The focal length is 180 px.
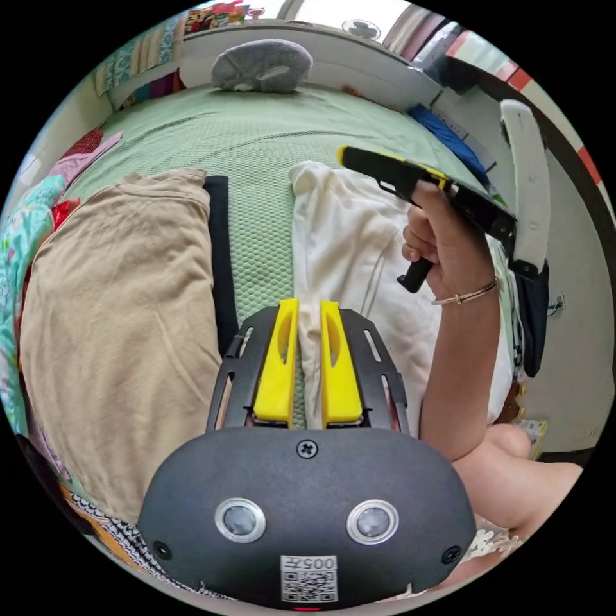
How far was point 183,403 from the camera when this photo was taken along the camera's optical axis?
0.112 metres

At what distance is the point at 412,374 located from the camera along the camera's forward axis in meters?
0.230

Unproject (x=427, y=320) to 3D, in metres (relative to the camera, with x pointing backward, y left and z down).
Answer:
(-0.254, -0.187, 0.013)

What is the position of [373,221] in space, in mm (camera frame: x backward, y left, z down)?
(-266, -102, -150)

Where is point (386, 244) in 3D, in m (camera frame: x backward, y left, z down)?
(-0.266, -0.122, -0.110)

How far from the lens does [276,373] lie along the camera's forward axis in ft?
0.248

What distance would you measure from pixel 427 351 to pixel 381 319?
0.321ft

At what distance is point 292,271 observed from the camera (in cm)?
22.2

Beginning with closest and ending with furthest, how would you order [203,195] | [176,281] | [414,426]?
[176,281]
[203,195]
[414,426]

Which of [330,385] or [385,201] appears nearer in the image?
[330,385]

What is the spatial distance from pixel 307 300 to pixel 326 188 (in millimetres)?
191

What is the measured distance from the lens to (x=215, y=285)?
164 mm

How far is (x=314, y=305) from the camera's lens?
0.707 ft

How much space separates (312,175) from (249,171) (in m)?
0.111

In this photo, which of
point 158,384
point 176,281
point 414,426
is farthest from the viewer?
point 414,426

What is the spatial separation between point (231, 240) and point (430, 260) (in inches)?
9.28

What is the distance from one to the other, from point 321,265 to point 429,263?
0.132 meters

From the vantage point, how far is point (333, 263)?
238mm

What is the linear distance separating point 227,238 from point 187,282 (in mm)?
81

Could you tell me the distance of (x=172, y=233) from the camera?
0.130m

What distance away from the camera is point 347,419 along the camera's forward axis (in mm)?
62

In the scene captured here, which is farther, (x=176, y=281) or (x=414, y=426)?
(x=414, y=426)

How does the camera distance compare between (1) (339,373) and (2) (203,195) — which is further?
(2) (203,195)
